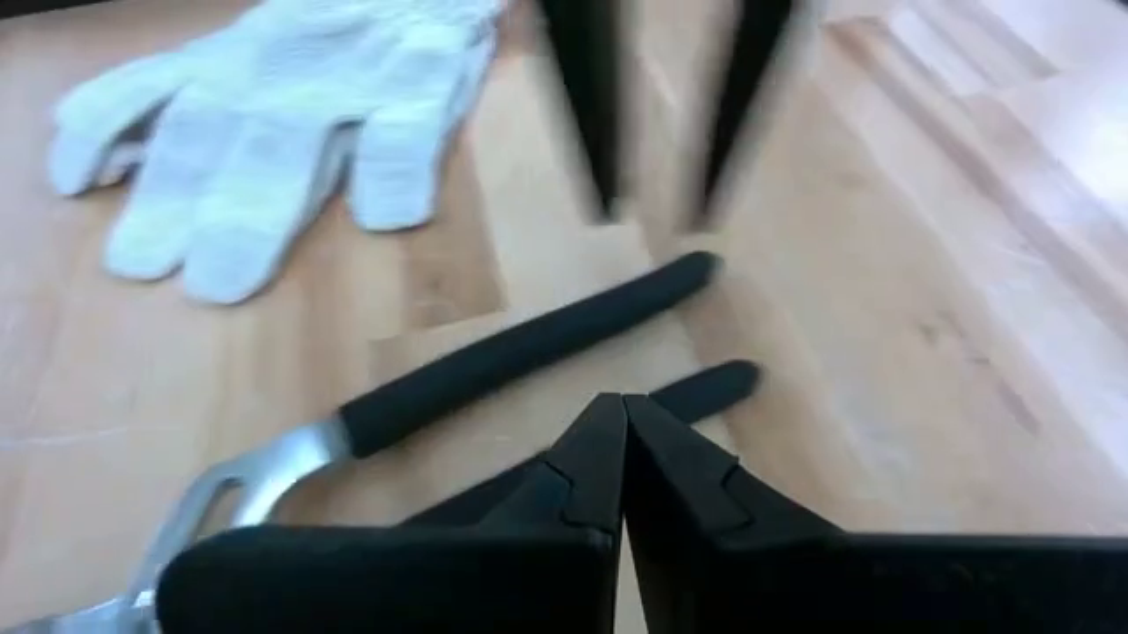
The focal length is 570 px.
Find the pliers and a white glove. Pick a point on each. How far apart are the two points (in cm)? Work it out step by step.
Pliers: at (529, 353), depth ≈ 15.1 cm
White glove: at (265, 141), depth ≈ 18.8 cm
Difference in the image plane ≈ 11.3 cm
Depth difference = 18.8 − 15.1 = 3.7 cm
Distance = √(difference in the image plane² + depth difference²) = √(11.3² + 3.7²) = 11.9 cm
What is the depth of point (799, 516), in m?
0.06
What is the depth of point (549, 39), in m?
0.09
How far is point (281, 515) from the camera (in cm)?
13.7
